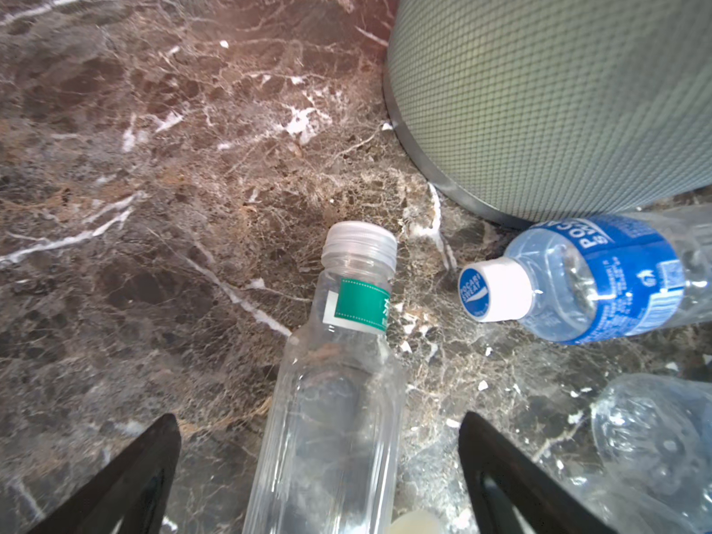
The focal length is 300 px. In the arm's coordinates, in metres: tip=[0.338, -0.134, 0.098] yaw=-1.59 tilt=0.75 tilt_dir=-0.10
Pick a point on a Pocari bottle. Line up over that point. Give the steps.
Pocari bottle: pixel (602, 277)
Going straight down, the gripper lands at: (301, 393)
Gap right in the picture ≈ 0.136 m
Gap up in the picture ≈ 0.053 m
Picture right, in the arm's axes = (cos(yaw), sin(yaw)) = (cos(-1.59), sin(-1.59)) = (-0.019, -1.000)
Picture up, in the arm's axes = (-sin(yaw), cos(yaw)) = (1.000, -0.019)
Move = gap right · picture right + gap up · picture up = 0.136 · (-0.019, -1.000) + 0.053 · (1.000, -0.019) = (0.050, -0.137) m
Target = tip + move = (0.338, -0.134) + (0.050, -0.137) = (0.388, -0.271) m
Length of the move = √(0.050² + (-0.137)²) = 0.146 m
Lined up already (within 0.02 m)? 0.146 ≥ 0.02, so no
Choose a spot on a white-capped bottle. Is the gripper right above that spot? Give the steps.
White-capped bottle: pixel (326, 464)
Going straight down, the gripper lands at: (301, 393)
Gap right in the picture ≈ 0.015 m
Gap up in the picture ≈ -0.035 m
Picture right, in the arm's axes = (cos(yaw), sin(yaw)) = (cos(-1.59), sin(-1.59)) = (-0.019, -1.000)
Picture up, in the arm's axes = (-sin(yaw), cos(yaw)) = (1.000, -0.019)
Move = gap right · picture right + gap up · picture up = 0.015 · (-0.019, -1.000) + (-0.035) · (1.000, -0.019) = (-0.035, -0.014) m
Target = tip + move = (0.338, -0.134) + (-0.035, -0.014) = (0.303, -0.148) m
Length of the move = √((-0.035)² + (-0.014)²) = 0.038 m
Lined up (within 0.02 m)? 0.038 ≥ 0.02, so no
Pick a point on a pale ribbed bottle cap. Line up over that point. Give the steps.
Pale ribbed bottle cap: pixel (356, 238)
Going straight down, the gripper lands at: (301, 393)
Gap right in the picture ≈ 0.026 m
Gap up in the picture ≈ 0.075 m
Picture right, in the arm's axes = (cos(yaw), sin(yaw)) = (cos(-1.59), sin(-1.59)) = (-0.019, -1.000)
Picture up, in the arm's axes = (-sin(yaw), cos(yaw)) = (1.000, -0.019)
Move = gap right · picture right + gap up · picture up = 0.026 · (-0.019, -1.000) + 0.075 · (1.000, -0.019) = (0.075, -0.027) m
Target = tip + move = (0.338, -0.134) + (0.075, -0.027) = (0.413, -0.161) m
Length of the move = √(0.075² + (-0.027)²) = 0.080 m
Lined up already (within 0.02 m)? 0.080 ≥ 0.02, so no
